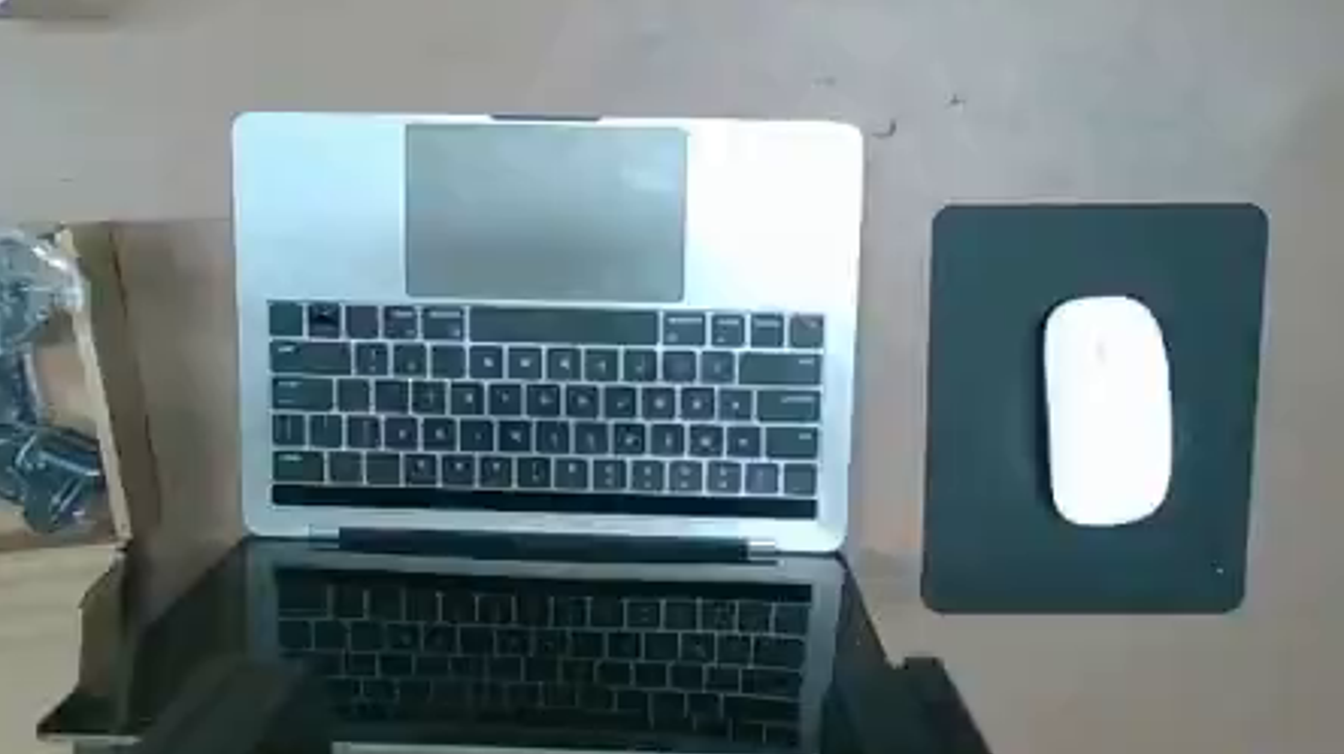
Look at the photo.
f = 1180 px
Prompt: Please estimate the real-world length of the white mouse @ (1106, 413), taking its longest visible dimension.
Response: approximately 0.113m

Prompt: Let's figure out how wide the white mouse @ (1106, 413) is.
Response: approximately 0.056m

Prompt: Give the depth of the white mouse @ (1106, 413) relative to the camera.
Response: approximately 0.555m

